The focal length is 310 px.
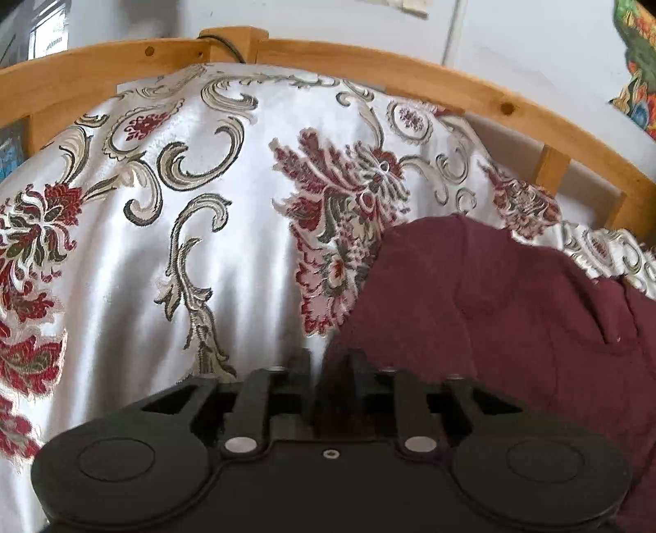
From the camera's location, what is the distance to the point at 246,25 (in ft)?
1.25

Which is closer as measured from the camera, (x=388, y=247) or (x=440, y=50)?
(x=388, y=247)

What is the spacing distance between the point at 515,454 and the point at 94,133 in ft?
0.99

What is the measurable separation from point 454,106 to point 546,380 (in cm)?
36.6

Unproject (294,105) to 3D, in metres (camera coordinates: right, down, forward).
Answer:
(-0.033, -0.157, 0.239)

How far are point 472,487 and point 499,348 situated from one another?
196 millimetres

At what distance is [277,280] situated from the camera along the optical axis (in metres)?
0.17

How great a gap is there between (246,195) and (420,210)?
0.17 meters

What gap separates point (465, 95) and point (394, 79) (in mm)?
104

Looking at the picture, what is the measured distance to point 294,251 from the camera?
0.18m

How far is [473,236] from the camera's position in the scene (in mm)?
268

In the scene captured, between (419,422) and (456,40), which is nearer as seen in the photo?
(419,422)

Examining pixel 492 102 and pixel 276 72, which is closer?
pixel 276 72

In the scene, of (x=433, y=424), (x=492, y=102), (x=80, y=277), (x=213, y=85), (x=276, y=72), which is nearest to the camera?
(x=433, y=424)

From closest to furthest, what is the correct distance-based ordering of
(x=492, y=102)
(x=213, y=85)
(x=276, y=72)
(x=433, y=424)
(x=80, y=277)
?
(x=433, y=424), (x=80, y=277), (x=213, y=85), (x=276, y=72), (x=492, y=102)

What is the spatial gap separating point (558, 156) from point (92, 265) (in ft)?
1.79

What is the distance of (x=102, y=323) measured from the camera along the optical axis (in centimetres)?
10.8

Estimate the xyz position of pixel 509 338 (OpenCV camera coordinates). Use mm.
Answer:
(144, 44, 217)

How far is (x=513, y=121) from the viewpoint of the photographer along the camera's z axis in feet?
1.11

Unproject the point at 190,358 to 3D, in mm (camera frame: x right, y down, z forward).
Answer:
(-67, 36, 132)

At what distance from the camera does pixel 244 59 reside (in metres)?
0.35

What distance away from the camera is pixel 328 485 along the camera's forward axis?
4.8cm

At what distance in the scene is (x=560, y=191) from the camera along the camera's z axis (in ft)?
1.28
